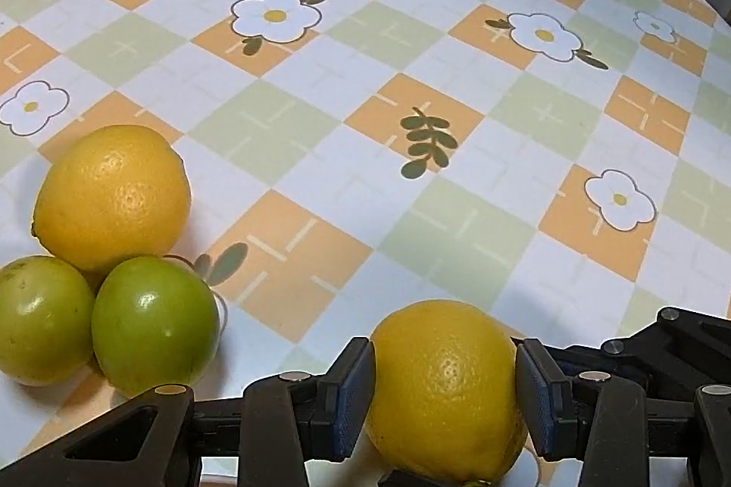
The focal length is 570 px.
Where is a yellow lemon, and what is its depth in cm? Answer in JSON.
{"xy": [445, 392], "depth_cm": 14.8}
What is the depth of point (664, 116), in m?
0.353
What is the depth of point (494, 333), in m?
0.163
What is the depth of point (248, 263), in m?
0.224
